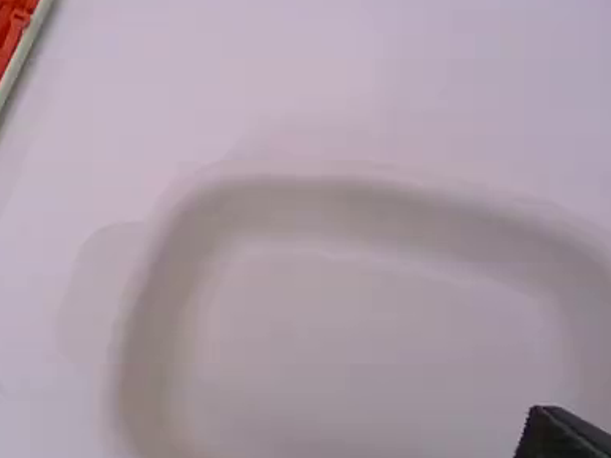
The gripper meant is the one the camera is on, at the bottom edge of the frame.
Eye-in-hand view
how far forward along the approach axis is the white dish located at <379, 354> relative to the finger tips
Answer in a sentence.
Ignoring sideways offset, the white dish located at <379, 354> is ahead of the fingertips along the gripper's axis by 5.4 in.
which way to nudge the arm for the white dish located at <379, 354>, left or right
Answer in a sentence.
For alignment with the white dish located at <379, 354>, the direction of travel is right.
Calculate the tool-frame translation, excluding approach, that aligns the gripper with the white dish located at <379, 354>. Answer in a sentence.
Move the gripper 2.5 in to the right and 3.6 in down.
